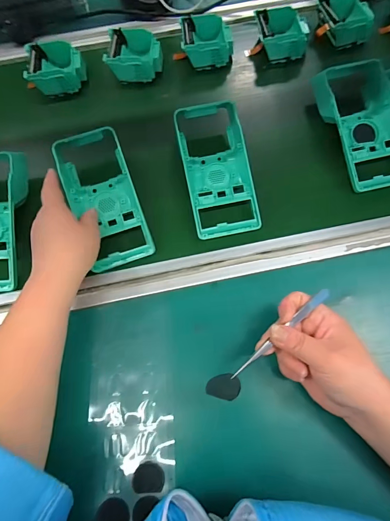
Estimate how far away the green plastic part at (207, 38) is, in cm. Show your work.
Edges: (207, 14), (207, 70)
Physical span parallel to the image plane ~ 8.7 cm
Span in the image = 70 - 14 = 56 px
Focal length ~ 330 px
Depth = focal length * physical span / span in the image = 330 * 8.7 / 56 = 51.3 cm
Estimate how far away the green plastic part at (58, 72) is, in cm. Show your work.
Edges: (22, 73), (87, 73)
Physical span parallel to the image plane ~ 10.0 cm
Span in the image = 87 - 22 = 65 px
Depth = focal length * physical span / span in the image = 330 * 10.0 / 65 = 50.8 cm
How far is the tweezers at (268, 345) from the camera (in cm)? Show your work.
Edges: (230, 376), (328, 290)
Physical span parallel to the image plane ~ 12.1 cm
Span in the image = sqrt((328 - 230)**2 + (376 - 290)**2) = 130 px
Depth = focal length * physical span / span in the image = 330 * 12.1 / 130 = 30.7 cm
